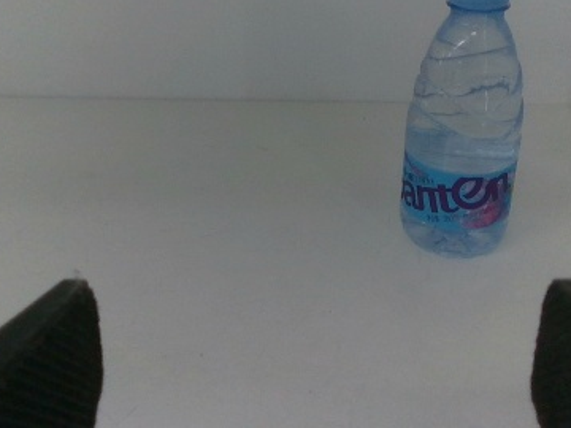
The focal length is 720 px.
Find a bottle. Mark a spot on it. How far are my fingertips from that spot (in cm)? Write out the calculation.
Where the fingertips would meet: at (320, 332), depth: about 11.9 cm
Bottle: at (465, 111), depth: about 40.2 cm
Forward = object depth - fingertip depth = 40.2 - 11.9 = 28.3 cm
Right of the fingertips: about 9.7 cm
Down from the fingertips: about -4.8 cm
Straight-line distance = sqrt(forward^2 + right^2 + down^2) = sqrt(28.3^2 + 9.7^2 + (-4.8)^2) = 30.3 cm
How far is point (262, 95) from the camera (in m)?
0.653
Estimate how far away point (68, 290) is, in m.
0.109
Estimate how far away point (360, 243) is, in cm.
46.1
